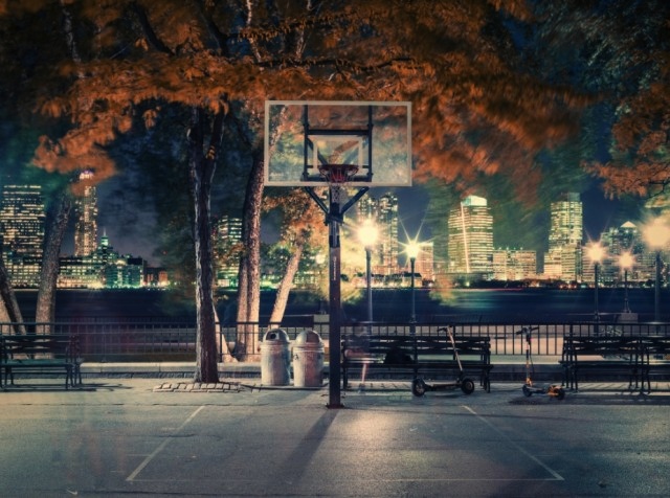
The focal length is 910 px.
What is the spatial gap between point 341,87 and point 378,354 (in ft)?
17.1

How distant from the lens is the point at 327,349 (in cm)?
3002

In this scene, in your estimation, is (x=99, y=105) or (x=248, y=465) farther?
(x=99, y=105)

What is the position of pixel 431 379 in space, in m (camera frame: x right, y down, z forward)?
(2.02, 2.72, 18.98)

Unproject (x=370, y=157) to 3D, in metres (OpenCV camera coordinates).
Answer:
(0.62, -1.63, 16.17)

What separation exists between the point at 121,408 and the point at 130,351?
21.4 metres

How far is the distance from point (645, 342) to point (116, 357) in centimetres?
1495

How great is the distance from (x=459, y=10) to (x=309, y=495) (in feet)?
39.3

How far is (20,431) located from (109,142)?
15.1 meters

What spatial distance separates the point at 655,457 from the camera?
10.5 m

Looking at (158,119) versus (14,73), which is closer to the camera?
(14,73)

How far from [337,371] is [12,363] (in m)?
6.66

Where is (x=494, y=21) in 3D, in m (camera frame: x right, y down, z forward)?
(3.62, -5.17, 20.64)

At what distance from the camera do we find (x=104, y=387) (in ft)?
57.6

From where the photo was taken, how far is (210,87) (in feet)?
54.0

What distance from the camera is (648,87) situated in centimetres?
2059

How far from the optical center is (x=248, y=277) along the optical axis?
24.4 meters

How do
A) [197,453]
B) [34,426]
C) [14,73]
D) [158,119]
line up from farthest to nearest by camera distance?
[158,119] → [14,73] → [34,426] → [197,453]

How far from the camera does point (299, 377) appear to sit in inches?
692

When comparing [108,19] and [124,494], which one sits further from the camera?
[108,19]

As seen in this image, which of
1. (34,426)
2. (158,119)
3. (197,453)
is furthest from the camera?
(158,119)

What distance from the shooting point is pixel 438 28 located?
59.4ft

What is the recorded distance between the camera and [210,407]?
14.9 metres
